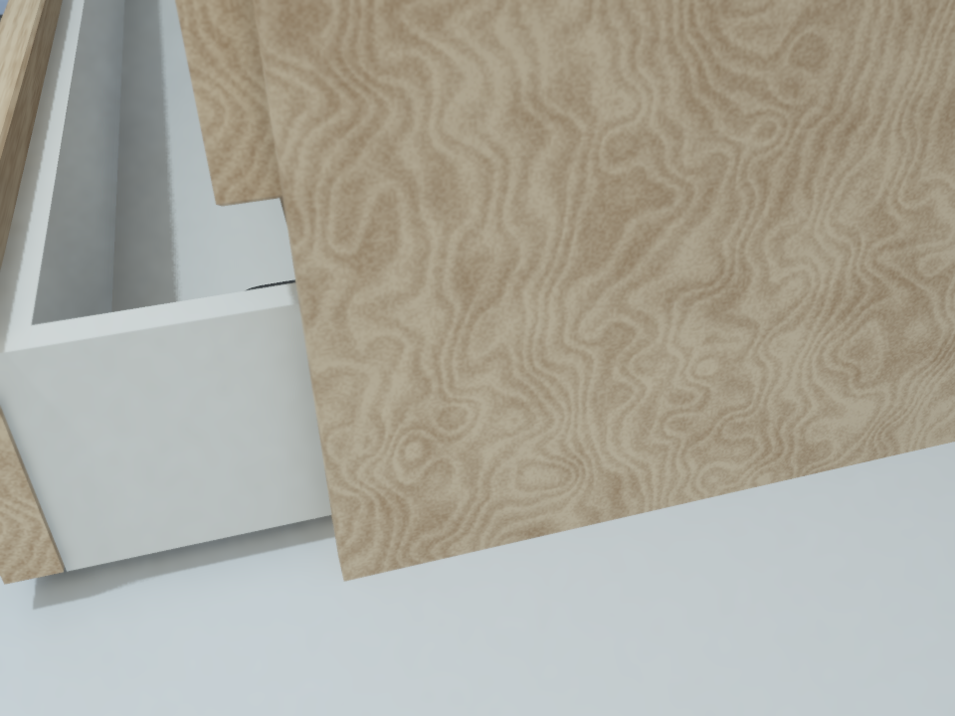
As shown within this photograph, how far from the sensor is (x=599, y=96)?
0.17 meters

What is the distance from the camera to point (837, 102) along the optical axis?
0.18 metres

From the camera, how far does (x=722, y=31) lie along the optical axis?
0.543 ft

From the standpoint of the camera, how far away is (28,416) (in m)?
0.19

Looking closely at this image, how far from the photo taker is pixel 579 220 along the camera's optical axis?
17.9 cm

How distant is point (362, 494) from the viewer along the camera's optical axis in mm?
203

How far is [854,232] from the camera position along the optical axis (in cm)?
20.0

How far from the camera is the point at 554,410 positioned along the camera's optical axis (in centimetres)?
20.4

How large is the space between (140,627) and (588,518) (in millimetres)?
102

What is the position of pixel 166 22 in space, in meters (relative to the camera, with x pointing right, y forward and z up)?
(-0.169, 0.524, 0.182)

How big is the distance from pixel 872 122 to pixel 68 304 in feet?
0.59

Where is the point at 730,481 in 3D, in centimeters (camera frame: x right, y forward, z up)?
(6.1, 23.4, -3.0)

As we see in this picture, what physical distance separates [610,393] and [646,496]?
1.40 inches

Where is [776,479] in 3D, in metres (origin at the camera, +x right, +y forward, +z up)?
(0.074, 0.238, -0.030)

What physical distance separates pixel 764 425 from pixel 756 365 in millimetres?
19

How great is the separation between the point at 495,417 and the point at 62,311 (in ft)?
0.33

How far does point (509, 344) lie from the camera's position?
0.19 metres

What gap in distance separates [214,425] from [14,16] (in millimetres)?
188
